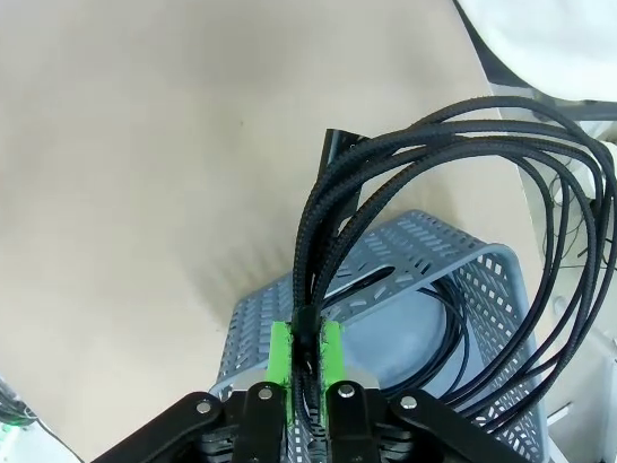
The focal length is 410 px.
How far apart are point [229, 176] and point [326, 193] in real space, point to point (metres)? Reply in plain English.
Straight line: 0.212 metres.

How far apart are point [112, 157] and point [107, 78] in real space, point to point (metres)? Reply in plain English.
Straight line: 0.065 metres.

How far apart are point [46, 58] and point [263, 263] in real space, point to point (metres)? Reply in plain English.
Straight line: 0.262 metres.

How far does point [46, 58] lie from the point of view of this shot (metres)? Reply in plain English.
Around 0.271 metres.

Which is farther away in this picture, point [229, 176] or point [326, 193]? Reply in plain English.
Point [229, 176] is farther.

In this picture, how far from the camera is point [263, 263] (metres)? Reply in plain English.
It's about 0.352 metres away.

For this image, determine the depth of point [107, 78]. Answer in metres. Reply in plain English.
I'd estimate 0.285 metres.

